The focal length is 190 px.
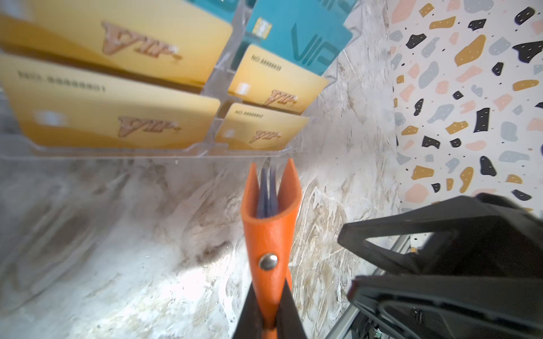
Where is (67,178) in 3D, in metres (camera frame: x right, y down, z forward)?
(-0.115, 0.000, 0.109)

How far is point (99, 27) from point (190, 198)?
0.11m

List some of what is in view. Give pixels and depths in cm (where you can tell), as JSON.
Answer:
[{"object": "clear acrylic rack", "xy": [117, 152]}, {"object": "card holder", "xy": [187, 150], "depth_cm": 15.4}]

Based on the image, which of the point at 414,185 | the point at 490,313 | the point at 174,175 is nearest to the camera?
the point at 490,313

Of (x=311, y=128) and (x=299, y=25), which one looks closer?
(x=299, y=25)

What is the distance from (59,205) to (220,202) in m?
0.10

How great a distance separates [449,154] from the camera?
52.5 centimetres

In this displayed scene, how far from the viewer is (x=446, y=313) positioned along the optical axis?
3.04 inches

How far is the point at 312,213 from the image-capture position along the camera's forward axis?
0.873ft

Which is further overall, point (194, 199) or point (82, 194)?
point (194, 199)

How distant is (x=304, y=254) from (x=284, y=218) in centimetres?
21.2

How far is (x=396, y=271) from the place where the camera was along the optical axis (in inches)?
5.03

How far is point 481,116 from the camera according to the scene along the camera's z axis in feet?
1.56

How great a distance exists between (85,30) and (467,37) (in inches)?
29.02

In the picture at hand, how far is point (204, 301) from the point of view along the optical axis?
0.16 m

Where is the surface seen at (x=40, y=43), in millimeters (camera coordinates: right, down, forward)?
(-93, -52, 78)

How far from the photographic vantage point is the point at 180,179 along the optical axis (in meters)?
0.15

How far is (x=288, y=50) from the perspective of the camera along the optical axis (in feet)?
0.44
